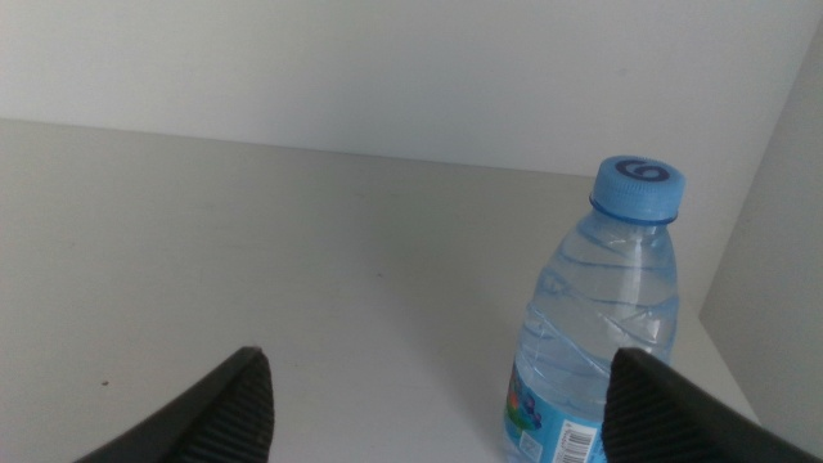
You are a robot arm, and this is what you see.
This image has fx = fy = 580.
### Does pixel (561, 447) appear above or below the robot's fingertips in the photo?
below

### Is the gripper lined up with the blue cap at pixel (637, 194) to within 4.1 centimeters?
nope

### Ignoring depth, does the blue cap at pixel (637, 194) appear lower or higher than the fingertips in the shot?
higher

